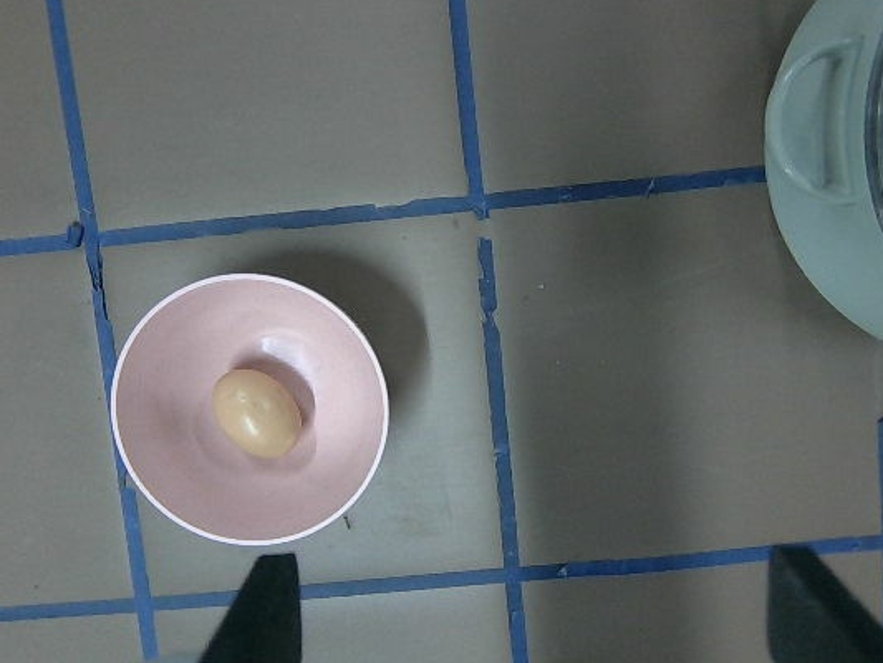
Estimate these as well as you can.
* **end effector to the egg seen at x=257, y=413 axial:** 28.1 centimetres
* **the egg seen at x=257, y=413 side-to-side offset:** Left: 13.7 centimetres
